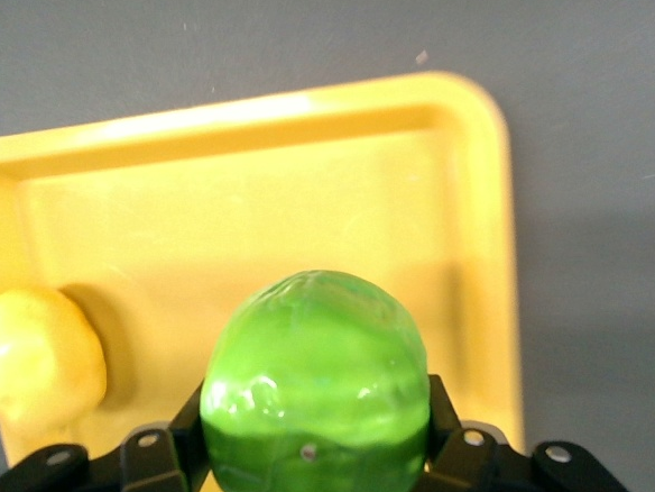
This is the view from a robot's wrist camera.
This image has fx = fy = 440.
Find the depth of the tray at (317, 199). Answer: approximately 24.6 cm
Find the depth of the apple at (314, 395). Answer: approximately 11.2 cm
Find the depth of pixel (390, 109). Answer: approximately 21.6 cm
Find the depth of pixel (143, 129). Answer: approximately 23.7 cm
